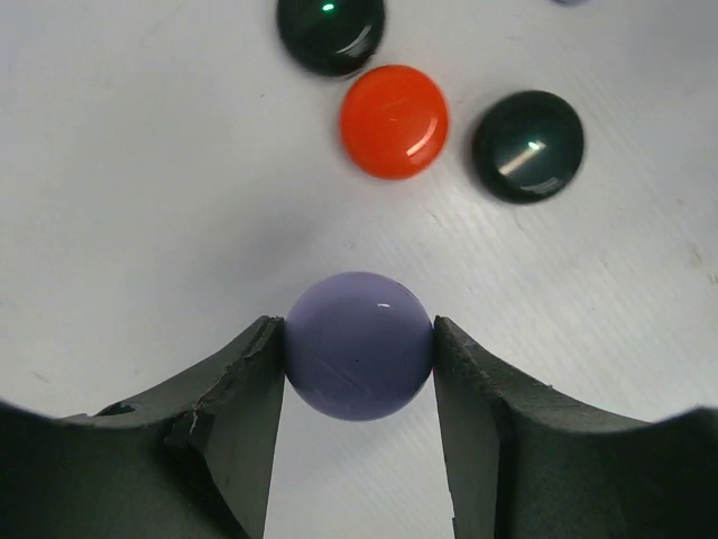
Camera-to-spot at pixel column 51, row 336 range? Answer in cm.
about 23.2 cm
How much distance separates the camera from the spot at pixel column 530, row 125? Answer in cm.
about 18.4 cm
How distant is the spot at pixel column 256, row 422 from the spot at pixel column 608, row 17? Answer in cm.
about 22.2 cm
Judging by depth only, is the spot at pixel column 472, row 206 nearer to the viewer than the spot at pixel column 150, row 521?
nope
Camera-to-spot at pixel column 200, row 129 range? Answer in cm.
about 21.3 cm
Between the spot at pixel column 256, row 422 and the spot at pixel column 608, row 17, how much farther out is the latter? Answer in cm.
about 8.8 cm
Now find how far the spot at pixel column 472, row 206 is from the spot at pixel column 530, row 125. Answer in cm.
about 4.3 cm
